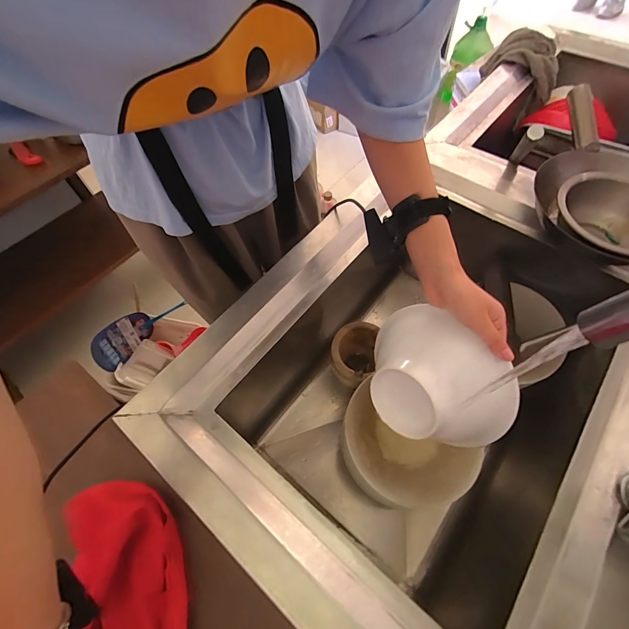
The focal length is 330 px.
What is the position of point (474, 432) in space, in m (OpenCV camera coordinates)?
(0.202, 0.148, 0.411)

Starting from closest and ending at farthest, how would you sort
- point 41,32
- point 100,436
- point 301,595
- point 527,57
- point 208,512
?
point 41,32
point 301,595
point 208,512
point 100,436
point 527,57

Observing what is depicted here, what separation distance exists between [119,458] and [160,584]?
17.1 centimetres

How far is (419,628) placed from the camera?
0.31 m

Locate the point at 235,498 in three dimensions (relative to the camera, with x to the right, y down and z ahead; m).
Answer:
(-0.086, 0.200, 0.355)

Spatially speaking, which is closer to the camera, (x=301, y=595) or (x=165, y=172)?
(x=301, y=595)

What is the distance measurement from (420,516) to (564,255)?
51.7 cm

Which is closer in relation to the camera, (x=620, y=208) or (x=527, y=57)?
(x=620, y=208)

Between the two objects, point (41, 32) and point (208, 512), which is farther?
point (208, 512)

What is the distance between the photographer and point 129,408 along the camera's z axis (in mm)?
405

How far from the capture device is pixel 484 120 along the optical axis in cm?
72.0

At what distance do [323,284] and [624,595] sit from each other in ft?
1.54

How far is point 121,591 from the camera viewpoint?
1.246ft

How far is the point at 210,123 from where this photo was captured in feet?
1.36

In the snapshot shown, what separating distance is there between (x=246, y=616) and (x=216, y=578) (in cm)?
5.4

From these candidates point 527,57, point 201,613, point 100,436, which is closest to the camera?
point 201,613

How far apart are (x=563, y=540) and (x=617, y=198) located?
0.49 m

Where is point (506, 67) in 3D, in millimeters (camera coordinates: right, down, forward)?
(479, -617, 813)

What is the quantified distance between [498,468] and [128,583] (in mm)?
608

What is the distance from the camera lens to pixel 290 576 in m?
0.32

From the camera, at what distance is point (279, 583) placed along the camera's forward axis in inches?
12.41

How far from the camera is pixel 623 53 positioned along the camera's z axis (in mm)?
806

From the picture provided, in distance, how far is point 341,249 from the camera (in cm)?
53.5
